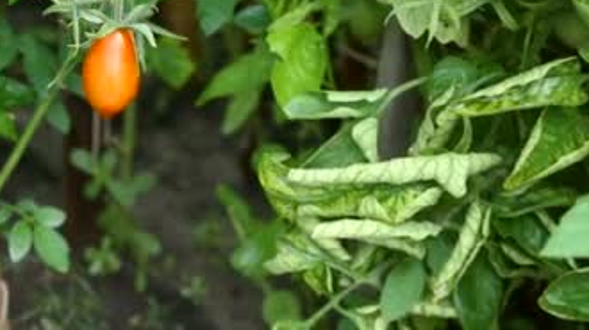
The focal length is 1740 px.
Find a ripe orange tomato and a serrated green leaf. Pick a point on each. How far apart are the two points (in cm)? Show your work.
Ripe orange tomato: at (111, 72), depth ~ 77.2 cm
Serrated green leaf: at (406, 172), depth ~ 79.0 cm
Offset across the image ~ 14.1 cm
Depth offset = 79.0 - 77.2 = 1.8 cm
Straight-line distance = sqrt(offset across the image**2 + depth offset**2) = sqrt(14.1**2 + 1.8**2) = 14.2 cm
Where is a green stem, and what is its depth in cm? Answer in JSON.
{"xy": [33, 127], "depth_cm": 91.2}
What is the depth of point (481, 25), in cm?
84.9
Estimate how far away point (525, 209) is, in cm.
79.5
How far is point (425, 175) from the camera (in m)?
0.786
